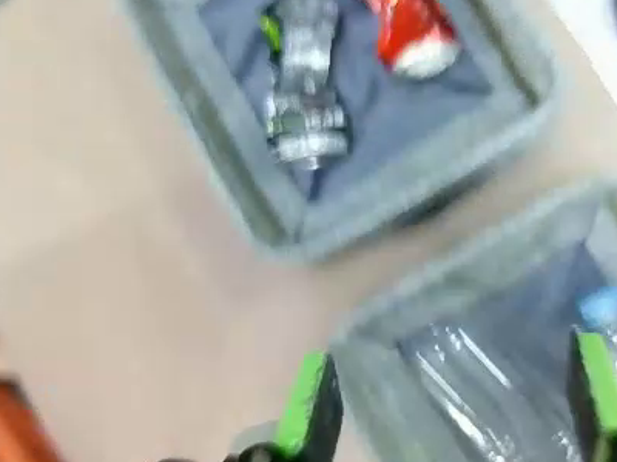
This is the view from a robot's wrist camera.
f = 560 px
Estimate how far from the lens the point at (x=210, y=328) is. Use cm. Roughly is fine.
45 centimetres
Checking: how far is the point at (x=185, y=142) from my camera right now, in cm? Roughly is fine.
45 centimetres
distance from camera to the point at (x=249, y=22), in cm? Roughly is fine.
43 centimetres
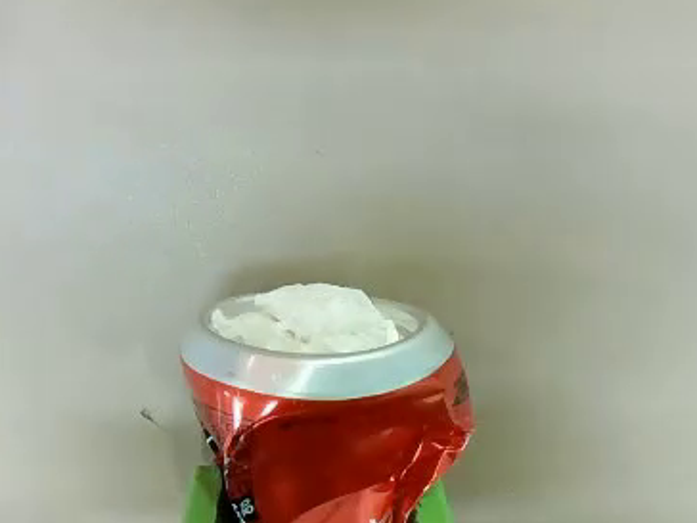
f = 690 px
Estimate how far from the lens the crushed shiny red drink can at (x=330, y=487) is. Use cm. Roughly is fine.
12 centimetres
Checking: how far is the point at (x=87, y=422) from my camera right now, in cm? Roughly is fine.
16 centimetres
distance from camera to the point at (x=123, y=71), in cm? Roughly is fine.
14 centimetres
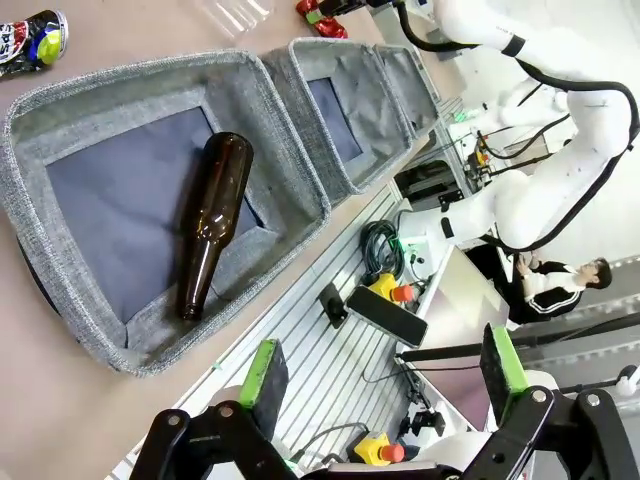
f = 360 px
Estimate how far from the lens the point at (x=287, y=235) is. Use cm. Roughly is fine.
43 centimetres
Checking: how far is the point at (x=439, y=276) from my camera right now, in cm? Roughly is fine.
107 centimetres
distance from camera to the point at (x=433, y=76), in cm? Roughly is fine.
167 centimetres
